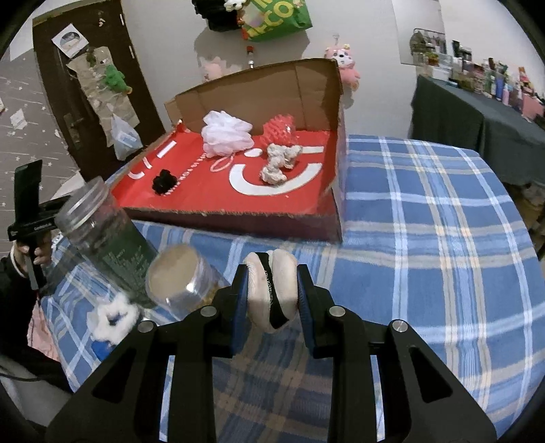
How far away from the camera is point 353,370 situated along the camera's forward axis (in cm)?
4.6

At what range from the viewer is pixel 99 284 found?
0.672ft

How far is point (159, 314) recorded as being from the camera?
16.4cm

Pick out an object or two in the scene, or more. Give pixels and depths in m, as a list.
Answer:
- black strap (270, 290): 0.108 m
- box (238, 223): 0.194 m
- tan lid (179, 279): 0.100 m

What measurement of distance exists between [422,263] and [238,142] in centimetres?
31.9

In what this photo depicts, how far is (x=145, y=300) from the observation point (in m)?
0.165

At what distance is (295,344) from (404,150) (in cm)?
30.9

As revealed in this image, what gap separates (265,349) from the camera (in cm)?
12.9

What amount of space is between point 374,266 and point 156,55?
5.787 ft

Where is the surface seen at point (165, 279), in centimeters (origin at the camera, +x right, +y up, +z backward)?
(-5.8, -3.4, -10.1)

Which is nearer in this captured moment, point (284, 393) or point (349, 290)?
point (284, 393)

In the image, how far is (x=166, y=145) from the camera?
394mm

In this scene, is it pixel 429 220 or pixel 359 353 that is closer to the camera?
pixel 359 353

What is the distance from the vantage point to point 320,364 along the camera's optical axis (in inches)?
4.42

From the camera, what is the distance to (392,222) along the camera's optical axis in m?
0.184

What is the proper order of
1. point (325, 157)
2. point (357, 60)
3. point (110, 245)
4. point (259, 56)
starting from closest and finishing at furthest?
1. point (110, 245)
2. point (325, 157)
3. point (357, 60)
4. point (259, 56)

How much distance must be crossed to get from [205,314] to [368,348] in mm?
62

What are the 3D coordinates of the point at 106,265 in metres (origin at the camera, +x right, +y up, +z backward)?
(-0.133, -0.039, -0.129)
